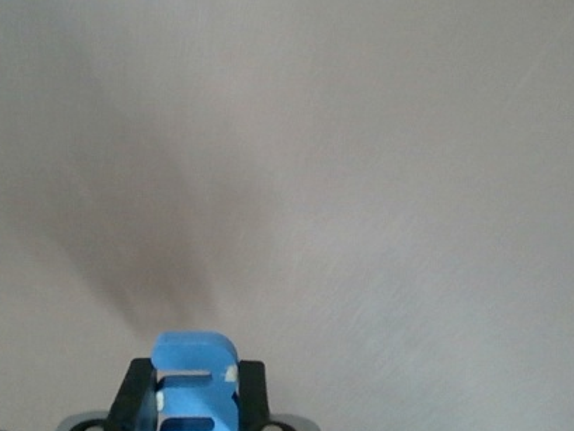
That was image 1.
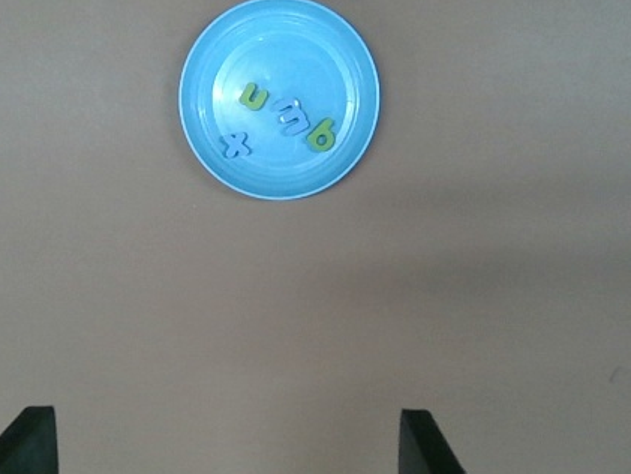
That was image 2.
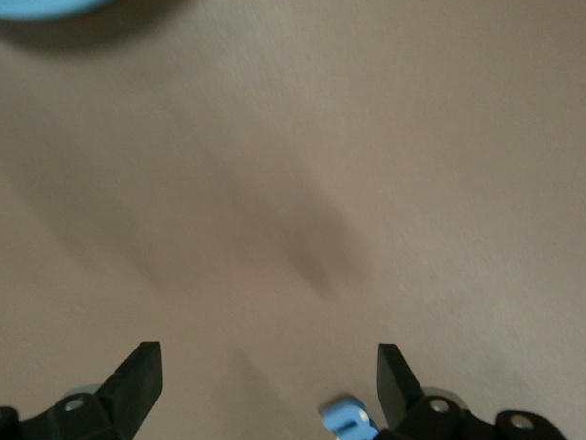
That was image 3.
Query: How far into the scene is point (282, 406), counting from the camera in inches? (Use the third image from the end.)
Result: 8.4 in
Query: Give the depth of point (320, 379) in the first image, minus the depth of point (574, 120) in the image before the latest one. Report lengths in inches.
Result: -16.1 in
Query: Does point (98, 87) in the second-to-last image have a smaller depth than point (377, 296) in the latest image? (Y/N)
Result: N
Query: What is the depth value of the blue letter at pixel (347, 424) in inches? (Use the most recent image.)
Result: 8.3 in
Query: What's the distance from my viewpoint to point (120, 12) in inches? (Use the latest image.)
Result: 7.7 in
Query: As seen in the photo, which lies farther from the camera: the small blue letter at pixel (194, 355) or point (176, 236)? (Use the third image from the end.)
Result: Point (176, 236)
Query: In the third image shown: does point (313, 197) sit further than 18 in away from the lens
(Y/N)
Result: N
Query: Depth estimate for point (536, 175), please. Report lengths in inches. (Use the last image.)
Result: 7.4 in
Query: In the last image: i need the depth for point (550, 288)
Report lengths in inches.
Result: 7.6 in
